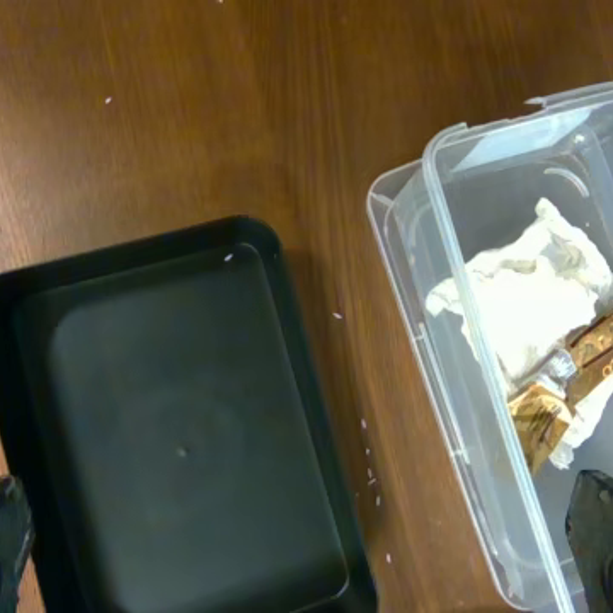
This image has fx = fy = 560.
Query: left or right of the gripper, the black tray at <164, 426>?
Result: left
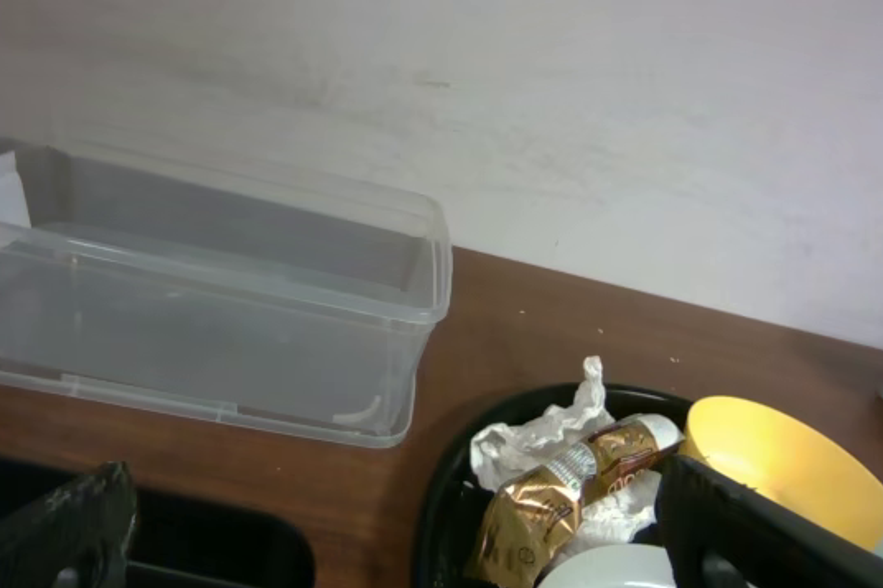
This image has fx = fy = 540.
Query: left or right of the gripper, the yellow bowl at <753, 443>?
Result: right
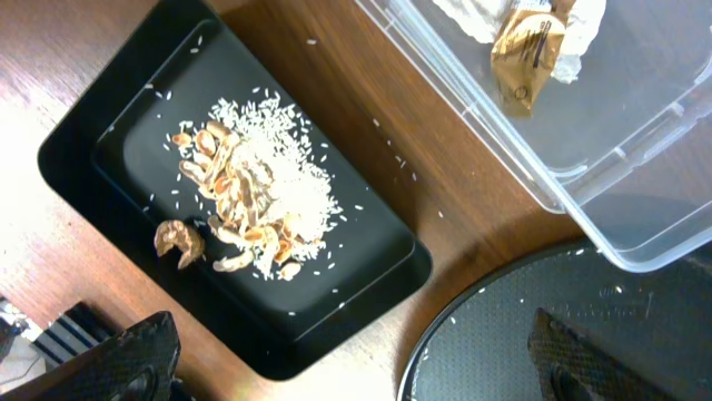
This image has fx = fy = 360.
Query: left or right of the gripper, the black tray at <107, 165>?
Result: left
